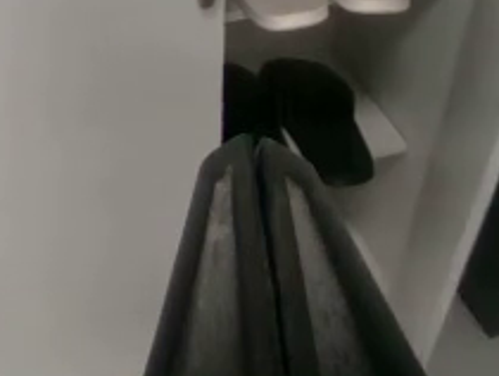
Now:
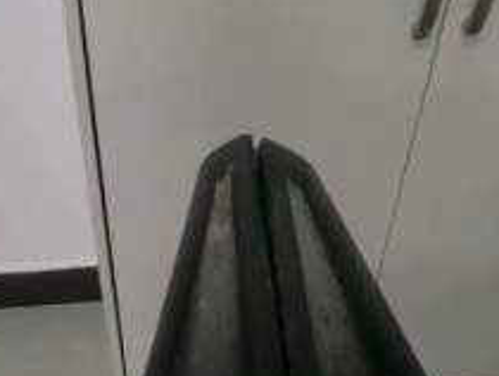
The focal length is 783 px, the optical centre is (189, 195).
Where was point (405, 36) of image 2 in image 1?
[194, 7]
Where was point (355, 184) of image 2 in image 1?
[177, 155]
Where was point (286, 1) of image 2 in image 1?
out of view
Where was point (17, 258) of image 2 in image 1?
out of view
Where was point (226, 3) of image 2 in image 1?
out of view
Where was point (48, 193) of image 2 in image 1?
out of view
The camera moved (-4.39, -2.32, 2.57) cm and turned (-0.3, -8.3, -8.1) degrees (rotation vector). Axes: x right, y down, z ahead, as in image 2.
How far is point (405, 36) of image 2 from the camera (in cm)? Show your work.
In image 1: (194, 7)
Lens distortion: small
Corrected for the turn = (194, 7) rotated by (0.3, 8.3, 8.1) degrees = (335, 11)
Disparity in x = 335 − 405 = -70 px
Pixels from centre = 335 − 189 = 146 px
Depth = (focal length × move right − pixels from centre × move ahead) ÷ disparity = (783 × (-4.39) − 146 × 2.57) ÷ (-70) = (-3437.37 − 375.22) ÷ (-70) = -3812.59 ÷ (-70) = 54.5 cm
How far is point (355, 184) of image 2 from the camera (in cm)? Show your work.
In image 1: (177, 155)
Lens distortion: small
Corrected for the turn = (177, 155) rotated by (0.3, 8.3, 8.1) degrees = (297, 157)
Disparity in x = 297 − 355 = -58 px
Pixels from centre = 297 − 189 = 108 px
Depth = (focal length × move right − pixels from centre × move ahead) ÷ disparity = (783 × (-4.39) − 108 × 2.57) ÷ (-58) = (-3437.37 − 277.56) ÷ (-58) = -3714.93 ÷ (-58) = 64.1 cm
